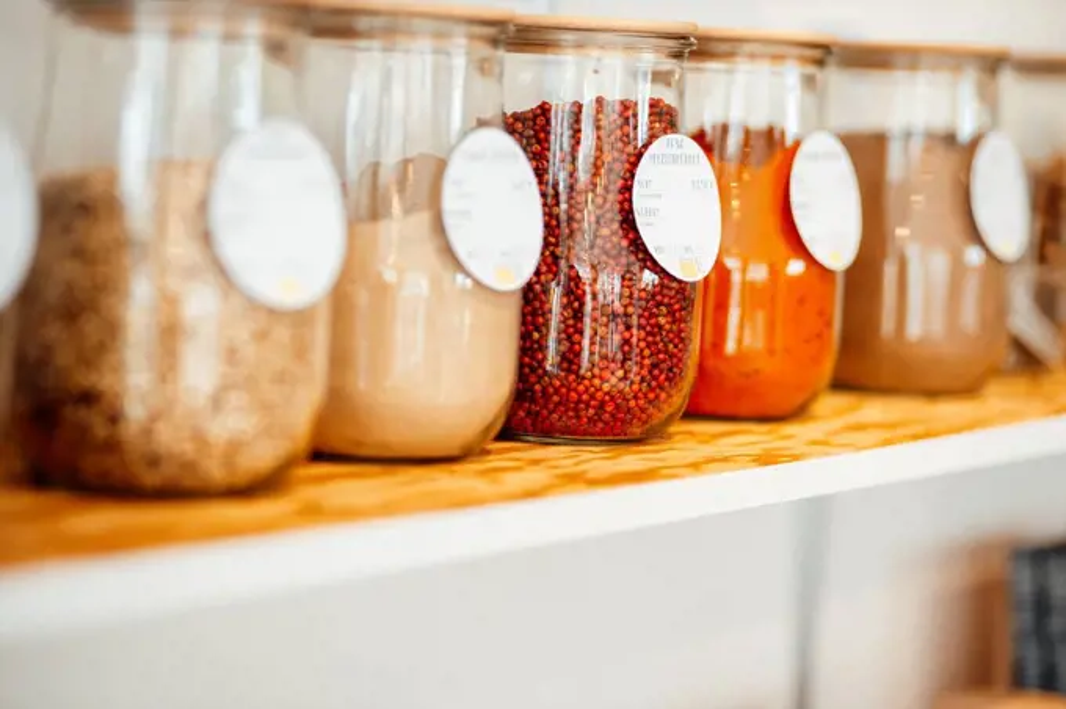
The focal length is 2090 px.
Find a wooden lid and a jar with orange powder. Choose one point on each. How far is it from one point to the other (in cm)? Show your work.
Wooden lid: pixel (605, 25), depth ≈ 104.7 cm
Jar with orange powder: pixel (770, 223), depth ≈ 113.9 cm
Gap in the image plane ≈ 13.2 cm
Depth gap = 113.9 − 104.7 = 9.2 cm
Straight-line distance = √(gap in the image plane² + depth gap²) = √(13.2² + 9.2²) = 16.1 cm
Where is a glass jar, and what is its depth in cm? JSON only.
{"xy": [593, 232], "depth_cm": 104.5}
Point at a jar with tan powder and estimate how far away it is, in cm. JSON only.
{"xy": [925, 215], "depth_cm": 123.9}
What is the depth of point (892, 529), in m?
1.483
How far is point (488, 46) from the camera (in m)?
1.002
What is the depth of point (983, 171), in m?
1.236
